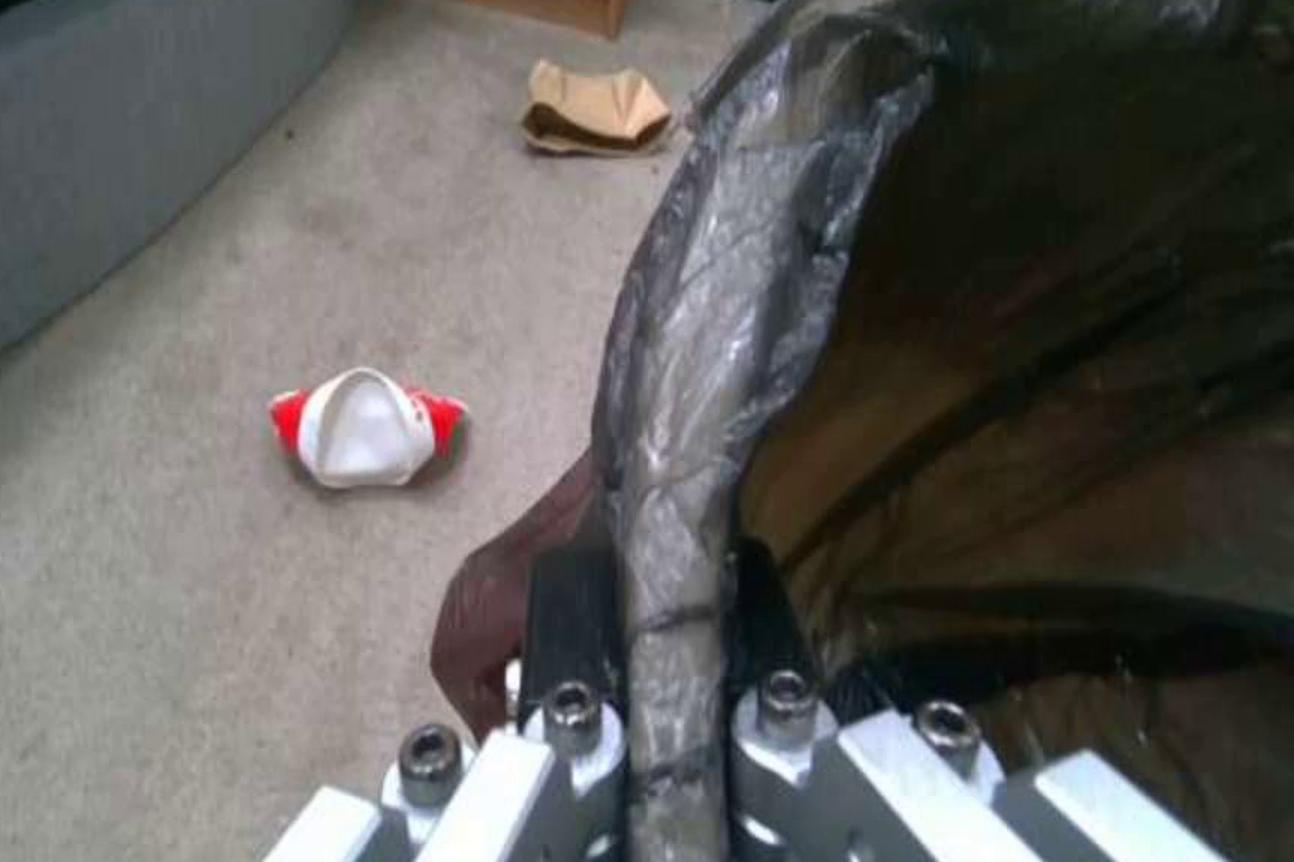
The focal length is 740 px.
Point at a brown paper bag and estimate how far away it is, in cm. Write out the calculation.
Position in the image: (578, 112)
Edge pixels: (530, 104), (668, 119)
Size in the image = √((668 - 530)² + (119 - 104)²) = 139 px
True size ≈ 18.8 cm
Depth = focal length × true size / size in the image = 740 × 18.8 / 139 = 100.1 cm
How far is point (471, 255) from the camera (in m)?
0.81
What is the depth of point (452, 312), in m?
0.75
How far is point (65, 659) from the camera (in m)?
0.48
